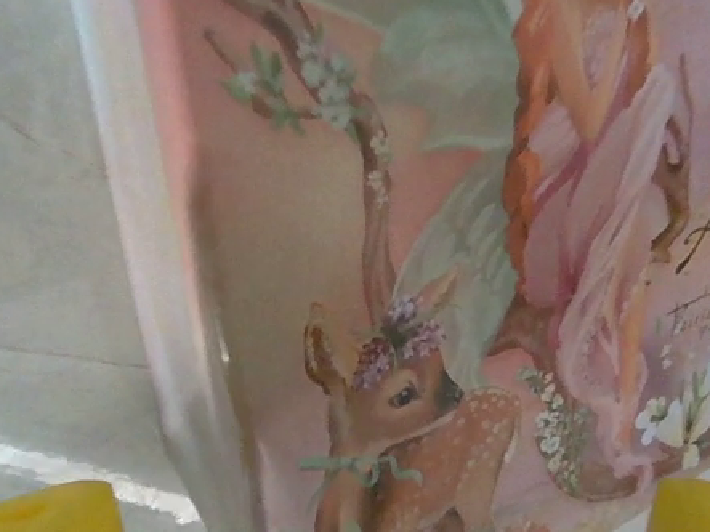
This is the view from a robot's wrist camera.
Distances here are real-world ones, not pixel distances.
For the log: distance between pixel (534, 289) and pixel (63, 207)? No need to be exact.
Answer:
about 11 cm
For the log: distance between pixel (547, 229) and pixel (513, 345)? No need to be exact.
Answer:
about 2 cm
For the log: distance between pixel (172, 63) and pixel (643, 526)? No need to be exact.
Answer:
about 37 cm
How far is pixel (382, 28) from where the picture was taken? No need to be exact.
Answer:
about 9 cm
Range to pixel (534, 289)? No need to be exact.
Answer:
about 12 cm
